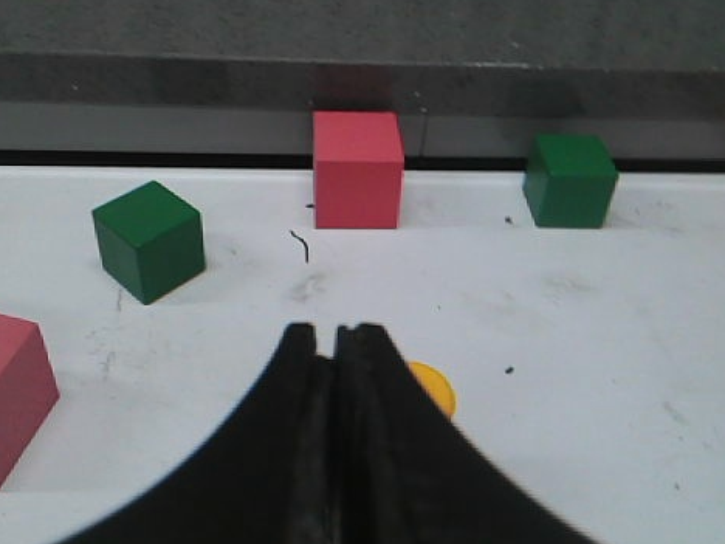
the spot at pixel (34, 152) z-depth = 57.0 centimeters.
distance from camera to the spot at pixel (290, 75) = 52.7 centimeters.
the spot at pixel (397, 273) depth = 50.9 centimeters.
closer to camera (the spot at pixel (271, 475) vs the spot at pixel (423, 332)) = The spot at pixel (271, 475).
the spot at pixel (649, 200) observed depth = 58.5 centimeters.
